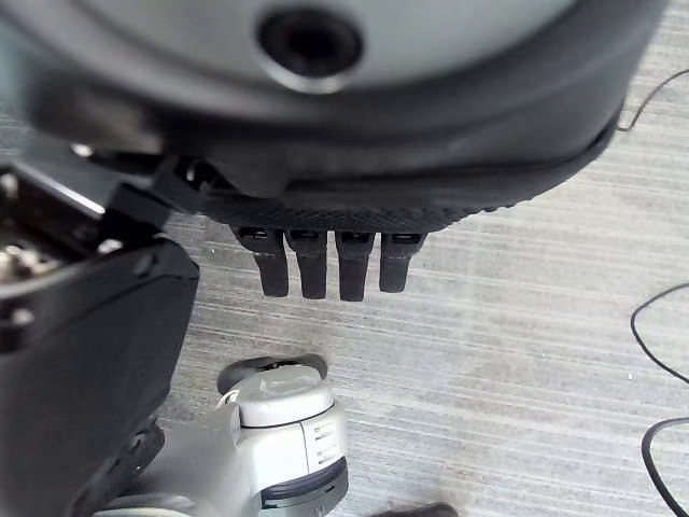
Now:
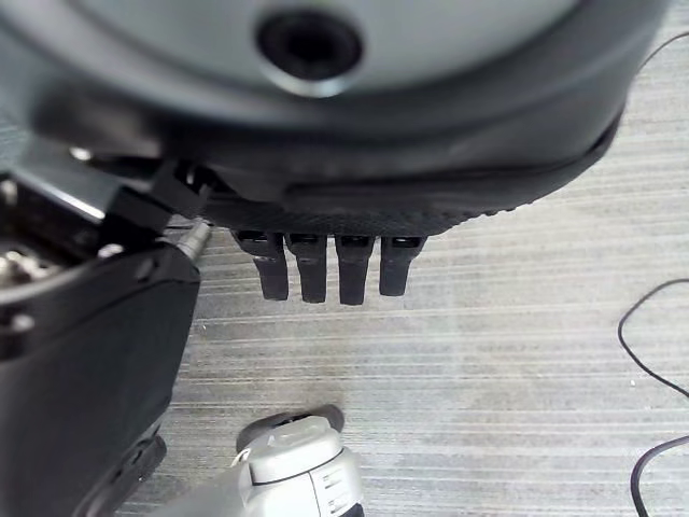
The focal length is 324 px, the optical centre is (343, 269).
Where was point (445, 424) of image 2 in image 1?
[441, 385]
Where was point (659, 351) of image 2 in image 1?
[662, 351]
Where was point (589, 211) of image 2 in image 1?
[632, 201]
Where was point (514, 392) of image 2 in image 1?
[514, 366]
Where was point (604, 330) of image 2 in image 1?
[616, 322]
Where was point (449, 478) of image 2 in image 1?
[435, 434]
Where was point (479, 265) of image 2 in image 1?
[509, 237]
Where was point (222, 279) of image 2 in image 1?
hidden
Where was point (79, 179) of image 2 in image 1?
moved
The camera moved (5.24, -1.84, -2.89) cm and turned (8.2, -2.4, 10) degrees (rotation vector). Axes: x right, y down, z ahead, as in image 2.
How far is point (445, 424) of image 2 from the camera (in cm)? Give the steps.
Match in image 1: (441, 385)
Lens distortion: small
With the camera's turn undone = (441, 385) rotated by (-8.2, 2.4, -10) degrees = (487, 420)
Parallax in x = 487 - 445 = 42 px
Pixels from centre = 487 - 343 = 144 px
Depth = (focal length * move right - pixels from centre * move ahead) / parallax = (324 * 5.24 - 144 * (-2.89)) / 42 = (1697.76 - (-416.16)) / 42 = 2113.92 / 42 = 50.3 cm
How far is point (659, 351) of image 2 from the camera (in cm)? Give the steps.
Match in image 1: (662, 351)
Lens distortion: small
With the camera's turn undone = (662, 351) rotated by (-8.2, 2.4, -10) degrees = (717, 343)
Parallax in x = 717 - 659 = 58 px
Pixels from centre = 717 - 343 = 374 px
Depth = (focal length * move right - pixels from centre * move ahead) / parallax = (324 * 5.24 - 374 * (-2.89)) / 58 = (1697.76 - (-1080.86)) / 58 = 2778.62 / 58 = 47.9 cm
